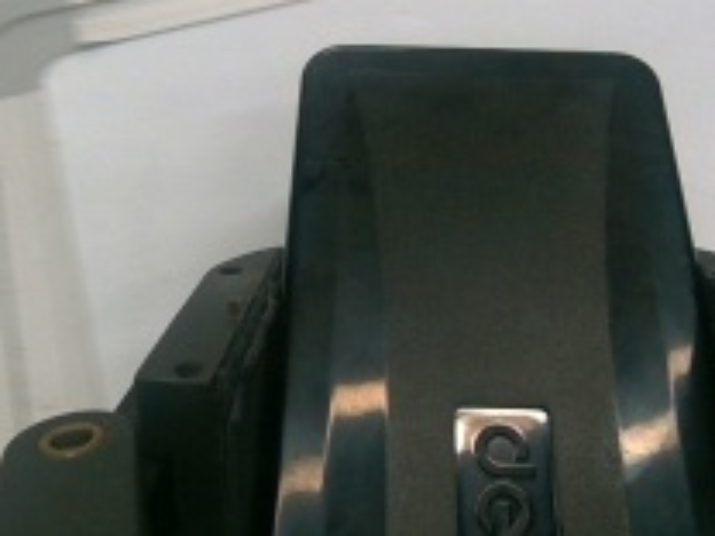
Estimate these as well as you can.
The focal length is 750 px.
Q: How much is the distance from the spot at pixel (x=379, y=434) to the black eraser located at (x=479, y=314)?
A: Roughly 1.8 cm in a straight line.
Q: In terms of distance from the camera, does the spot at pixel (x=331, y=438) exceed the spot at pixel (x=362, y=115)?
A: no
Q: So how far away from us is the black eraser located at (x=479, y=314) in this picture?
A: The depth is 8.4 cm.
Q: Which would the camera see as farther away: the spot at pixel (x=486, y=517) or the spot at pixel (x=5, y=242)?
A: The spot at pixel (x=5, y=242).
